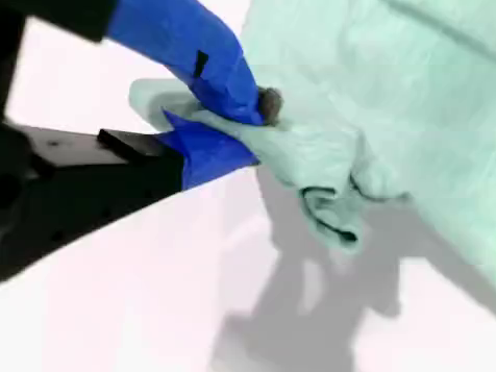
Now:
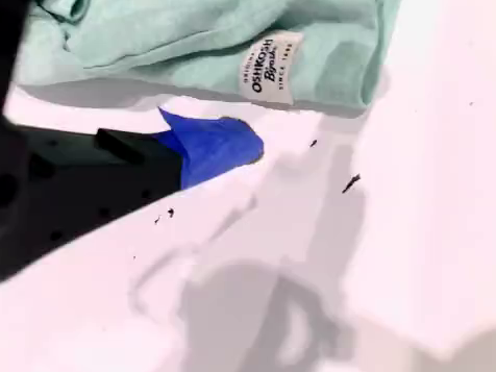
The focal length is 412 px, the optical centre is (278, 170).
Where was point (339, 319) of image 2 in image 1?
out of view
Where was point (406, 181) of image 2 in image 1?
out of view
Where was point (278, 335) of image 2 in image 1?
out of view
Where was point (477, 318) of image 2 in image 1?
out of view
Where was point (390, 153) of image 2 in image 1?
out of view
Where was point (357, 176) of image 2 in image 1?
out of view
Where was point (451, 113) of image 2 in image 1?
out of view
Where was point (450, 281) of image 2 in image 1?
out of view
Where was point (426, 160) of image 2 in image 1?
out of view
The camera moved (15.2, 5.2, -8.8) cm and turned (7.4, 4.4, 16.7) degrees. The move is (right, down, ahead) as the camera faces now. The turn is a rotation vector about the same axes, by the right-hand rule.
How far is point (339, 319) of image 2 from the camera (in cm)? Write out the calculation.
Match in image 1: out of view, so can't triangulate
Depth by eye: about 11.4 cm
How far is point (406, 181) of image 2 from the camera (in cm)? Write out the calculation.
Match in image 1: out of view, so can't triangulate
Depth by eye: about 10.8 cm
